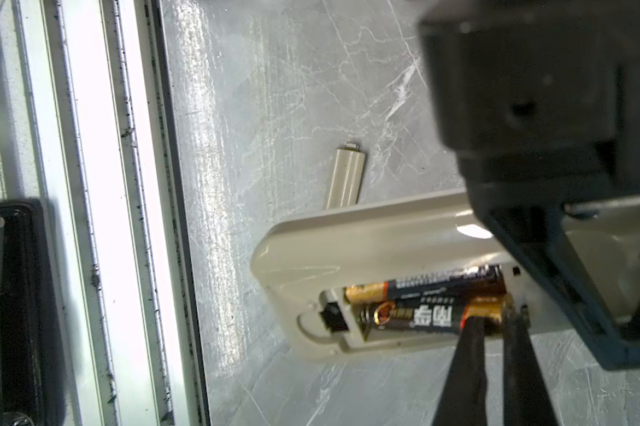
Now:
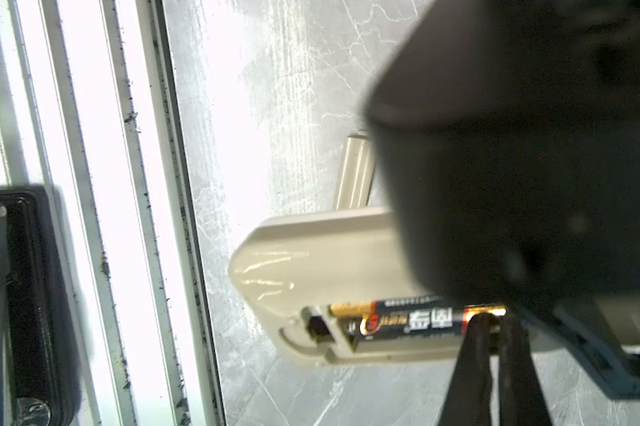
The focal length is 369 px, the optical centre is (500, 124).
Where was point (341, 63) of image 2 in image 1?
[331, 80]
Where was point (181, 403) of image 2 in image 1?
[166, 416]
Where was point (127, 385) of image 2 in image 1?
[111, 399]
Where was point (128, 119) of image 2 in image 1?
[125, 135]
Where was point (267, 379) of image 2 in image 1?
[254, 388]
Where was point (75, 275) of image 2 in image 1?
[66, 287]
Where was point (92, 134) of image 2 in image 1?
[89, 148]
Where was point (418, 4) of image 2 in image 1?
[403, 26]
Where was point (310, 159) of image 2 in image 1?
[301, 171]
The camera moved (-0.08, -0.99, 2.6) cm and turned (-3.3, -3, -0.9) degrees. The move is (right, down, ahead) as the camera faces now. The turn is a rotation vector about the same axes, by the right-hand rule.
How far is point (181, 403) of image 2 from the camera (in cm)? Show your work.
Same point in image 1: (166, 416)
Lens distortion: small, but non-square pixels can throw off triangulation
Depth ≈ 26.8 cm
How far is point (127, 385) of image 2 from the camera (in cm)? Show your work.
Same point in image 1: (111, 399)
Lens distortion: small, but non-square pixels can throw off triangulation
Depth ≈ 25.8 cm
